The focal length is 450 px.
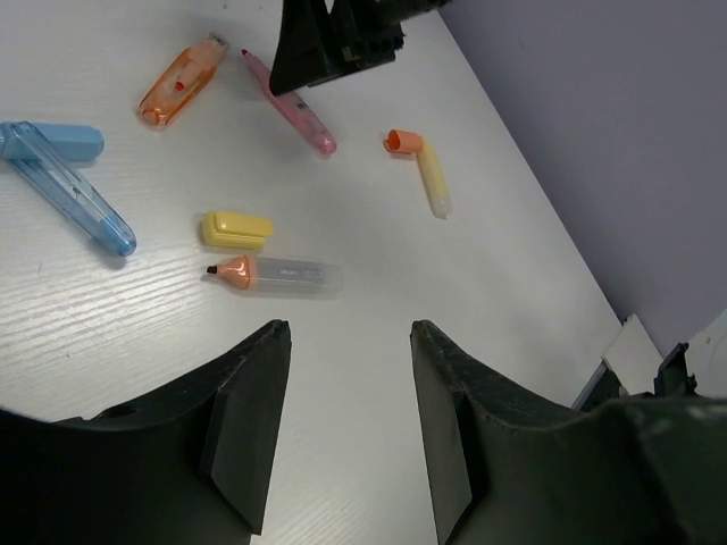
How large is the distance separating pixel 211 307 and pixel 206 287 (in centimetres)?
1.3

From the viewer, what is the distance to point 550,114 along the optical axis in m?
0.729

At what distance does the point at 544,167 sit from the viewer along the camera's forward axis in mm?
756

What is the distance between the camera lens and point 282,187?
35.5 cm

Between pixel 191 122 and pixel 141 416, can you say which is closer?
pixel 141 416

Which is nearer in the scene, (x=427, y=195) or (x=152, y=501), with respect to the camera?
(x=152, y=501)

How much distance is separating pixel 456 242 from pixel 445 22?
52.9cm

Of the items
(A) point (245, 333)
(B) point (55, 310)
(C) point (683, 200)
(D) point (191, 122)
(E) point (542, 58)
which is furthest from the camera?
(E) point (542, 58)

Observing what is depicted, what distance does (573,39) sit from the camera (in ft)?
2.228

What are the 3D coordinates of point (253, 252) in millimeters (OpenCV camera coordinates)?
(-79, -18, 312)

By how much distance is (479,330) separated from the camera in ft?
1.452

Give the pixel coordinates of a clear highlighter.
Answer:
[278, 276]

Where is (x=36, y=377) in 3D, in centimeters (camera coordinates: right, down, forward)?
(-15.5, 4.6, 20.7)

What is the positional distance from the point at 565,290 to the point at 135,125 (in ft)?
1.770

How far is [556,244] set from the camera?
0.649 meters

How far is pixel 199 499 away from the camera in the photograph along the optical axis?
0.235ft

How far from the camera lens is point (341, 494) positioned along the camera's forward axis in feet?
0.915

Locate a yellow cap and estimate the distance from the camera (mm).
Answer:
(236, 231), 292 mm

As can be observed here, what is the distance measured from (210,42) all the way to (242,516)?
0.368 m
